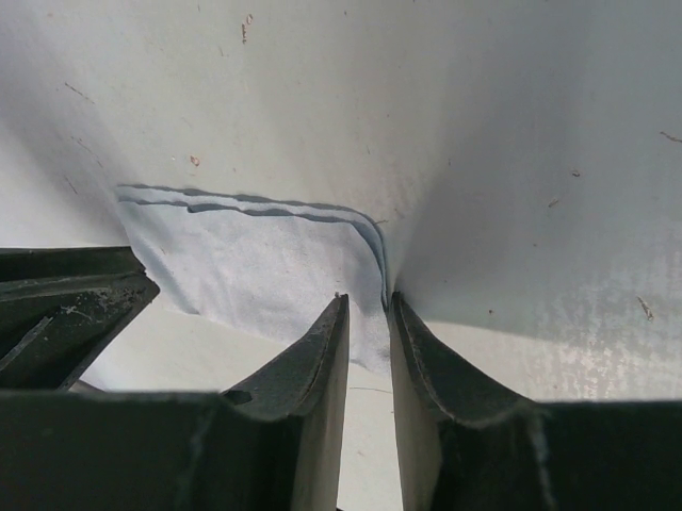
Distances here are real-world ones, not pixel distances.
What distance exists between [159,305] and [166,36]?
161mm

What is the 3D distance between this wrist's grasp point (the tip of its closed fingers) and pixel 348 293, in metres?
0.012

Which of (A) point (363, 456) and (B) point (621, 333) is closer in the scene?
(B) point (621, 333)

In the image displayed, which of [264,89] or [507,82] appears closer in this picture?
[507,82]

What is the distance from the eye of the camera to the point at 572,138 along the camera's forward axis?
89 millimetres

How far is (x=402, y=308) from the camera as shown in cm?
13.1

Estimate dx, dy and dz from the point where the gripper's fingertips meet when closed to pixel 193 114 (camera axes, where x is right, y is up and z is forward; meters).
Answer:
(-0.057, 0.062, 0.001)

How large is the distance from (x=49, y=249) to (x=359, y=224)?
155 millimetres

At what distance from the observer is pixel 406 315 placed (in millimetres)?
123

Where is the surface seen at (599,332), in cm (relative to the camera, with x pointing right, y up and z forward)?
(6.5, -2.0, 11.1)

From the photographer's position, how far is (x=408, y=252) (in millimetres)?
132

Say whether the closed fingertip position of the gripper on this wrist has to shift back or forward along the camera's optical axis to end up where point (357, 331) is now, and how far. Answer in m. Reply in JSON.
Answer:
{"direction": "forward", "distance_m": 0.020}

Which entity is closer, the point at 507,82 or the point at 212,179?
the point at 507,82

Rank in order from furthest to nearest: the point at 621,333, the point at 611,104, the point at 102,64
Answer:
1. the point at 102,64
2. the point at 621,333
3. the point at 611,104

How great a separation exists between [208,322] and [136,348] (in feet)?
0.412

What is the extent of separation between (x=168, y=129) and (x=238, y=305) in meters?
0.081

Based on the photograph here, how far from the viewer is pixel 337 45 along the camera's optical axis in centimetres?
10.7

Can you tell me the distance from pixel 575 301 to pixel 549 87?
0.053 m

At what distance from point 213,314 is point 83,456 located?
201 millimetres

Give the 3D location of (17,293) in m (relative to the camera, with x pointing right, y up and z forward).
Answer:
(-0.117, -0.014, 0.175)

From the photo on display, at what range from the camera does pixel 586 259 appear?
102 mm

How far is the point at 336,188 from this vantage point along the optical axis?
13.4 cm

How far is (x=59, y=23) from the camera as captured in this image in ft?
0.530

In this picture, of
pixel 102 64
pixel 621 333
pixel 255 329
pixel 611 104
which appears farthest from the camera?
pixel 255 329

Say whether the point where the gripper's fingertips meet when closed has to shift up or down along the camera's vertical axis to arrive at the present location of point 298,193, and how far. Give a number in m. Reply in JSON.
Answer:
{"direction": "up", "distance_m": 0.036}

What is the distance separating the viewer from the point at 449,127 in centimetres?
10.3

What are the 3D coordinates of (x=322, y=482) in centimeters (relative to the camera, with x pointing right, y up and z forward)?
(-0.3, -3.7, 7.5)
